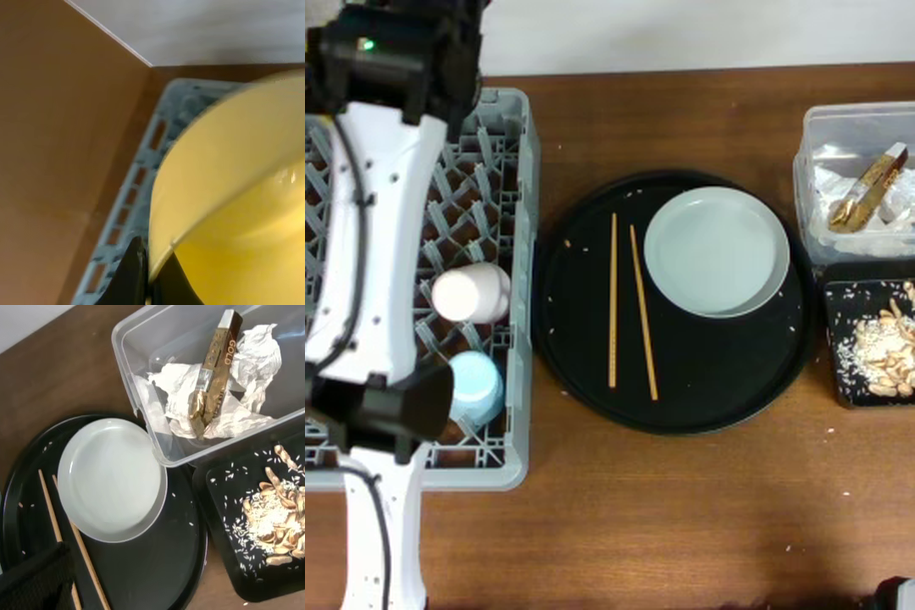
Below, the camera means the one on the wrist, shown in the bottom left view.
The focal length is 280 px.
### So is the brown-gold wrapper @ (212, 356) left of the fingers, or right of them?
right

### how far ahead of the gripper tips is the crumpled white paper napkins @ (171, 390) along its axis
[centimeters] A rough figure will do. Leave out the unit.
32

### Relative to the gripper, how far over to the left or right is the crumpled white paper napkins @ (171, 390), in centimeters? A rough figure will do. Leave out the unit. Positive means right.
-3

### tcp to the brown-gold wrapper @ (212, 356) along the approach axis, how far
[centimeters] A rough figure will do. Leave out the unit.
31

